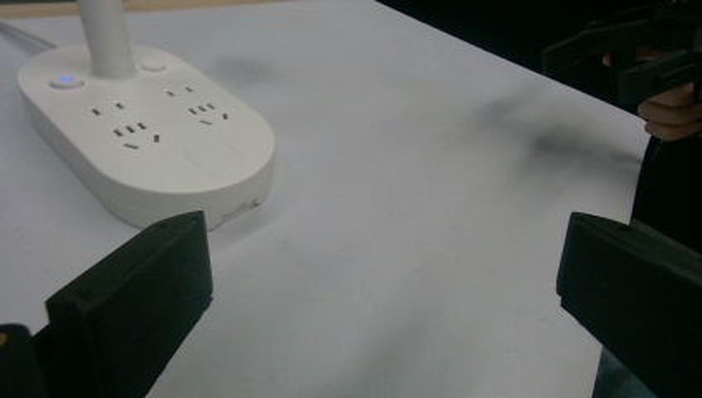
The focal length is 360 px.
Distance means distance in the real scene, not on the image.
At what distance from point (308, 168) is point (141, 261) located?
0.637 ft

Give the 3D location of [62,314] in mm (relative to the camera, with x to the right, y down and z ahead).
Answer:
(-43, 17, 52)

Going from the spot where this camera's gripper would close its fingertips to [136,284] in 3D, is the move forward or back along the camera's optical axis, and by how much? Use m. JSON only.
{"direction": "back", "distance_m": 0.052}

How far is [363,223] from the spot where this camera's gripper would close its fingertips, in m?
0.12

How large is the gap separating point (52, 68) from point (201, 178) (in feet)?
0.45

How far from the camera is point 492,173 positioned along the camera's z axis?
306 millimetres

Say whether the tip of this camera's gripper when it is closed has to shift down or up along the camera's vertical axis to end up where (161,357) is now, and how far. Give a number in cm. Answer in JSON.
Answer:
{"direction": "down", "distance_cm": 2.3}

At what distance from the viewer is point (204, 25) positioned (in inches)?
15.52

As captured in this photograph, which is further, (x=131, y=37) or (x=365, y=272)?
(x=131, y=37)

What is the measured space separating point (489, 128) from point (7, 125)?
38.3cm

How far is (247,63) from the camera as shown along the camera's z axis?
1.150ft

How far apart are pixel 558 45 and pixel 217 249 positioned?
330 millimetres

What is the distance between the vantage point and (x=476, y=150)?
1.082 ft

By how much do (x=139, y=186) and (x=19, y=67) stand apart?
197 mm

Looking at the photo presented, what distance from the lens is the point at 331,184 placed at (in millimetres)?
248

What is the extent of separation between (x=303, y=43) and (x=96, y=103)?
0.868 feet

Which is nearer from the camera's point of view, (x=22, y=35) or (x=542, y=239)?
(x=542, y=239)

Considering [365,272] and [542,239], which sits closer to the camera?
[365,272]

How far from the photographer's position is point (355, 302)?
0.605ft

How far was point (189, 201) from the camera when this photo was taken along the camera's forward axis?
17.4 centimetres

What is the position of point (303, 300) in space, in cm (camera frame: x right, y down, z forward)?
(-2.4, 5.0, 17.8)

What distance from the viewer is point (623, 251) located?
0.07 meters

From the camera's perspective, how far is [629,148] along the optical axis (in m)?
0.41

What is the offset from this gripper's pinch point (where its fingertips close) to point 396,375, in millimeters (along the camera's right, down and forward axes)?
(11, 72, 48)

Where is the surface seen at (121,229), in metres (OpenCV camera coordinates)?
(-0.118, 0.016, 0.183)

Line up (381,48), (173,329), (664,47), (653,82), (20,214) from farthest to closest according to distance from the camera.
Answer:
(381,48) > (664,47) > (653,82) > (20,214) > (173,329)

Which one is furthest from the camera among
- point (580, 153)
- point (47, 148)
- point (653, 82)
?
point (580, 153)
